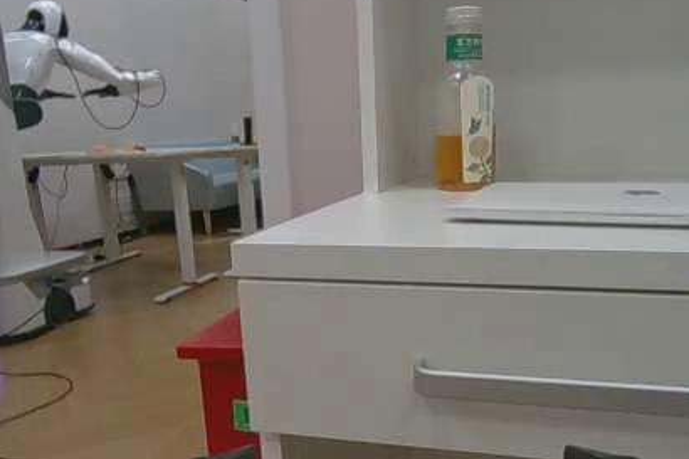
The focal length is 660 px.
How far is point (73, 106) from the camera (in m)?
4.091
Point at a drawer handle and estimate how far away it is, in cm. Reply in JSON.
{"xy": [573, 394], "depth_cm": 38.7}
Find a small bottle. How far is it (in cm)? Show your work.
Location: (466, 94)
Opposite edges: (439, 97), (493, 97)
Span in the image = 493 - 439 = 54 px
True span ≈ 5.6 cm
Depth = focal length * true span / span in the image = 660 * 5.6 / 54 = 68.4 cm
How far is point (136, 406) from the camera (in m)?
1.920
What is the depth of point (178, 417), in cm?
183.3
